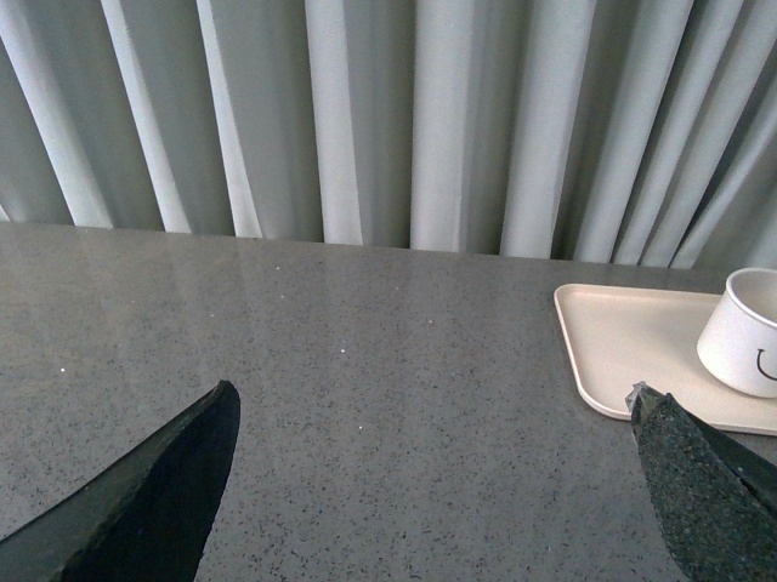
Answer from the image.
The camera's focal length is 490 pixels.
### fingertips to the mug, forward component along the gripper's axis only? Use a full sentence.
Counting only the direction the gripper points, the mug is ahead of the jaw tips by 260 millimeters.

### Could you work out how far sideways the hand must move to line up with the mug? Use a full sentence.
Relative to the jaws, the side-to-side position of the mug is 291 millimeters right.

